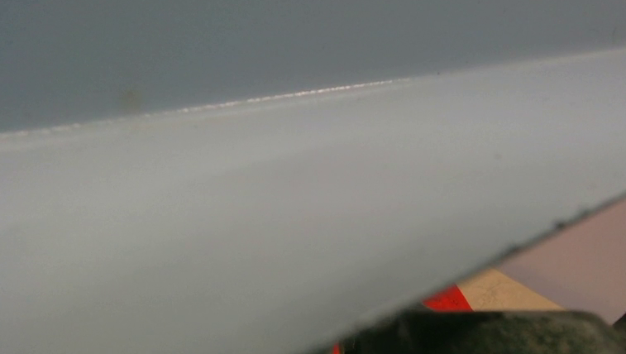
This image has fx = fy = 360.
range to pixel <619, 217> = 0.541 meters
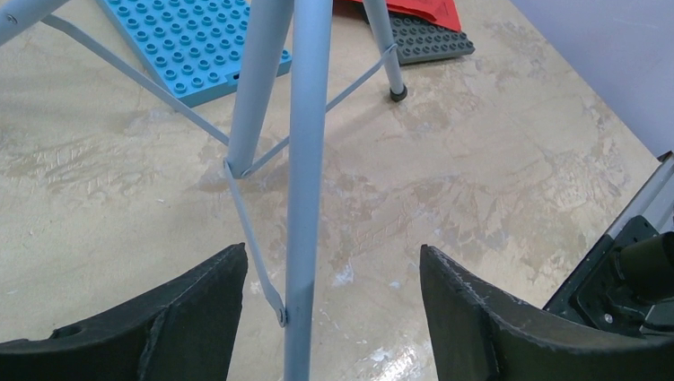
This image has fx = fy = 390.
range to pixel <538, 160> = 0.483 meters
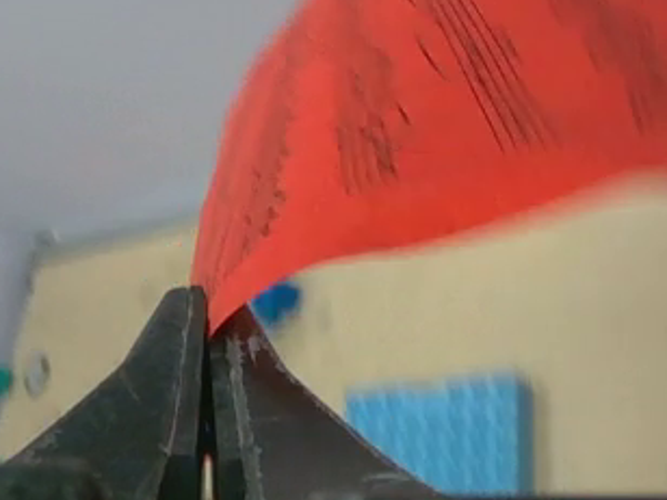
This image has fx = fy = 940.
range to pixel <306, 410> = 0.095 meters
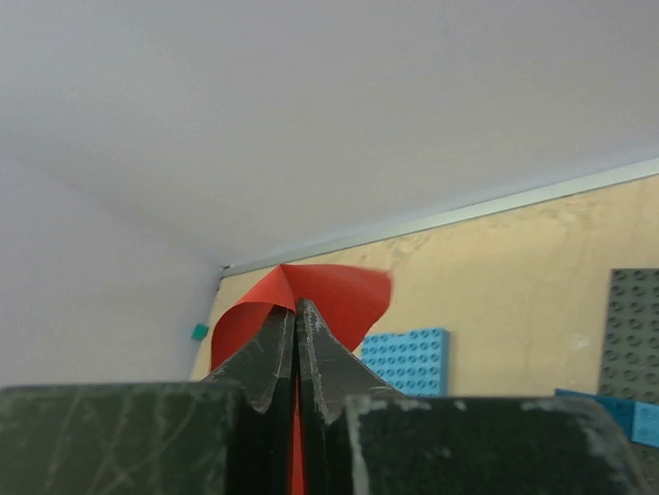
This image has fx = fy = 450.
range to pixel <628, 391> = 0.397 meters
